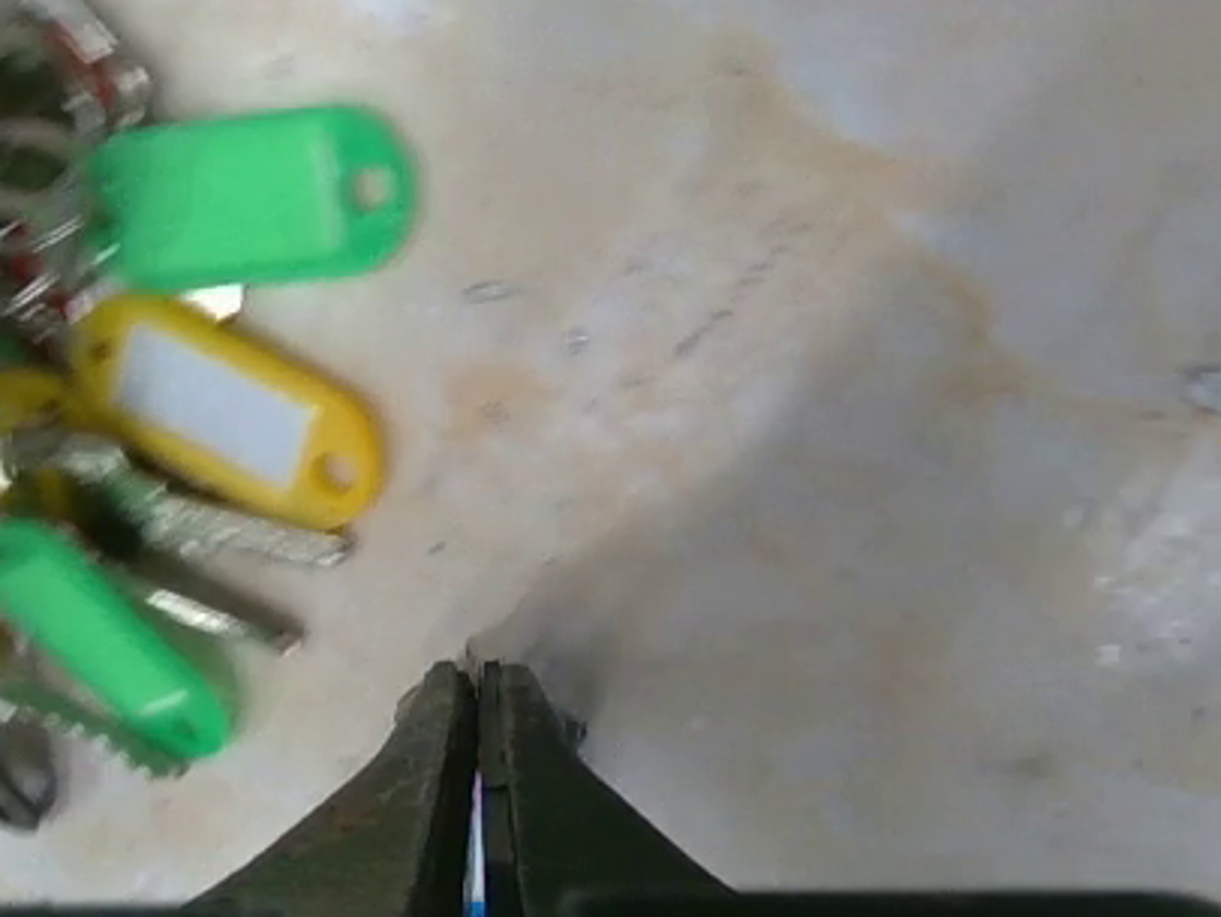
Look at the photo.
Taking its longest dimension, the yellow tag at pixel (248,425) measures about 5.0 cm.
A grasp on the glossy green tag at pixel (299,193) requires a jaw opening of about 2.2 cm.
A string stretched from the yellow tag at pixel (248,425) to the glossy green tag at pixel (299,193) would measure 3.3 cm.
